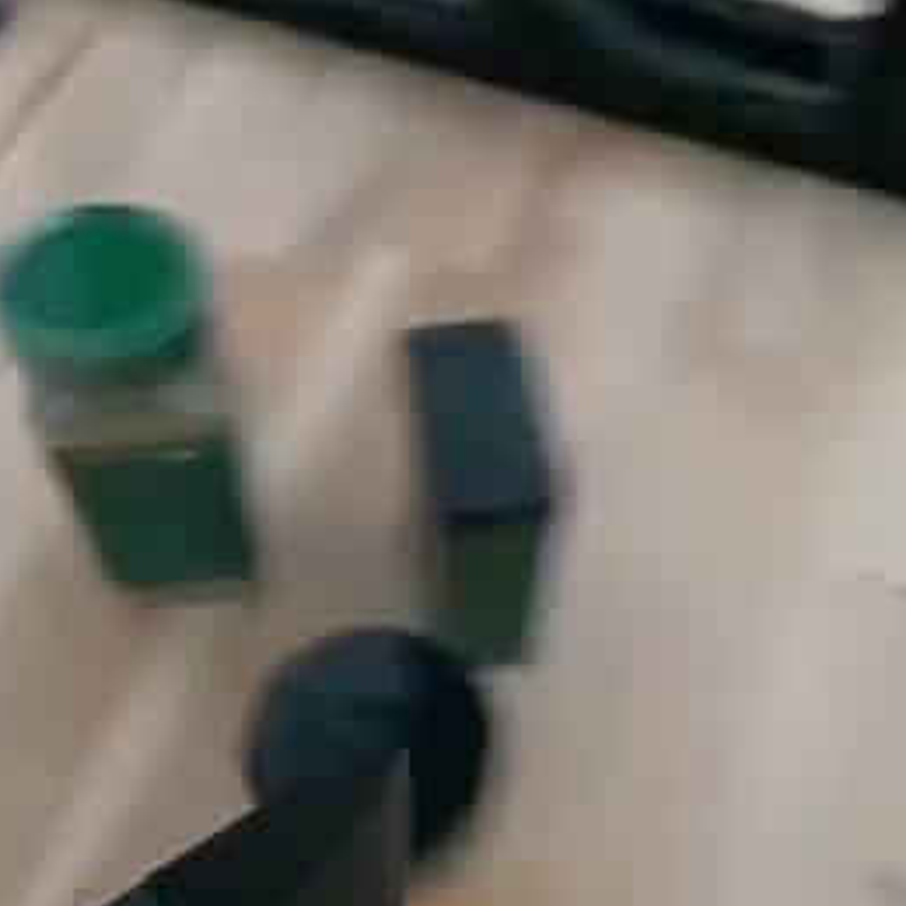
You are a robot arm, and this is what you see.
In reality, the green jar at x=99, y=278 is 42mm wide.
